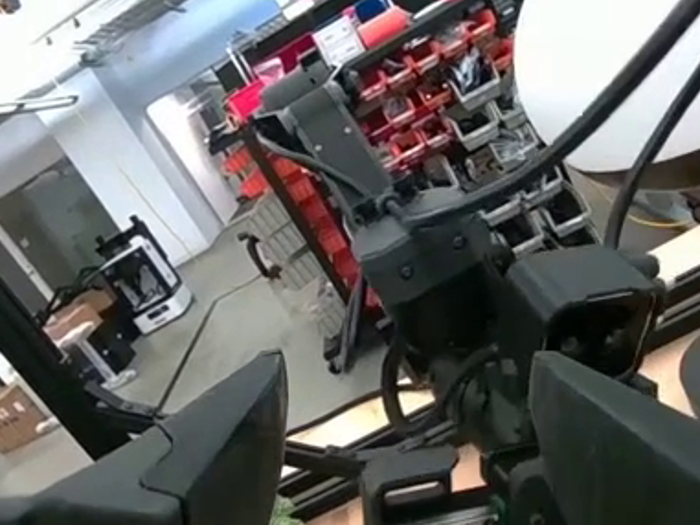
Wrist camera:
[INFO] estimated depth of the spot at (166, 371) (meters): 4.278
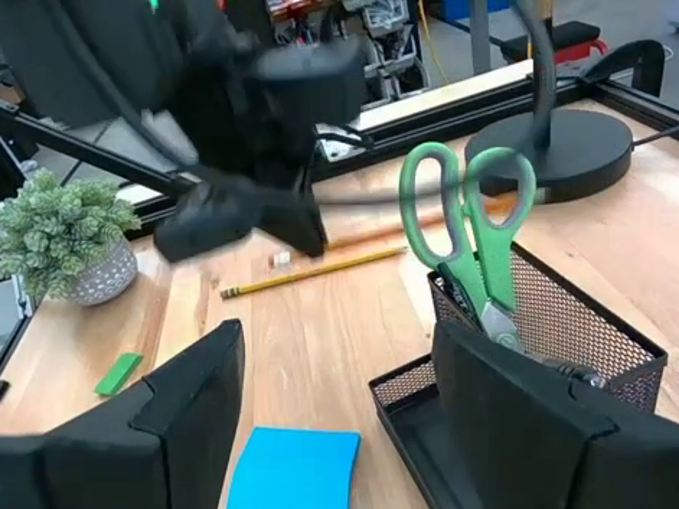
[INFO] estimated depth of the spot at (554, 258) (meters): 0.401
